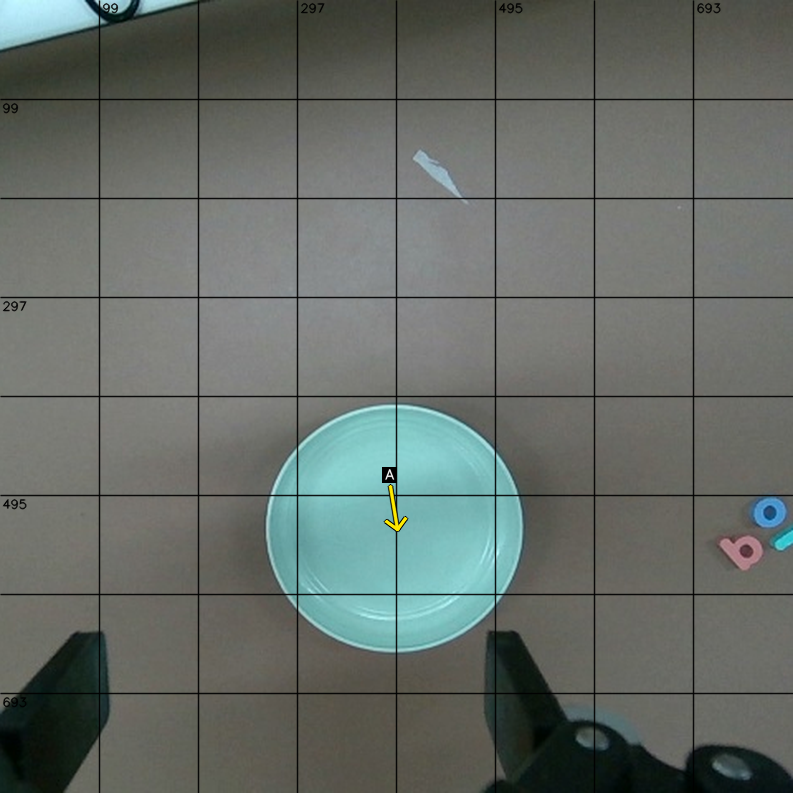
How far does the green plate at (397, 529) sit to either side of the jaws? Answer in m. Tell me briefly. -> Around 0.057 metres right.
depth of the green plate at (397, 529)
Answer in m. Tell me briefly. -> The camera is 0.517 metres from the green plate at (397, 529).
